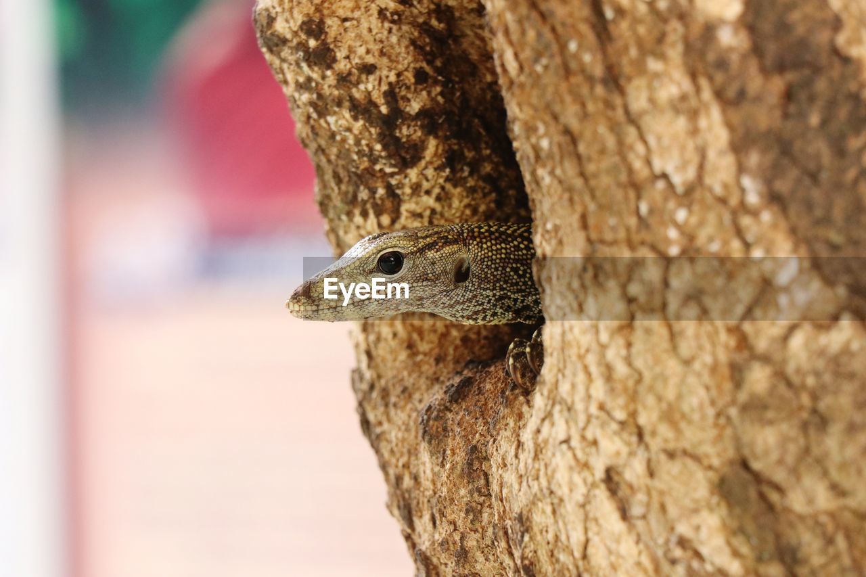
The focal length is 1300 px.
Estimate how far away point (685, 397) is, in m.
0.271
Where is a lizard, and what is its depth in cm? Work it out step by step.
Position in the image: (440, 283)
Endpoints: (302, 284), (537, 291)
Span in the image = √((537 - 302)² + (291 - 284)²) = 235 px
Real span ≈ 6.5 cm
Depth = focal length × real span / span in the image = 1300 × 6.5 / 235 = 36.0 cm
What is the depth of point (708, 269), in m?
0.266
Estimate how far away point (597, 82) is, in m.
0.268
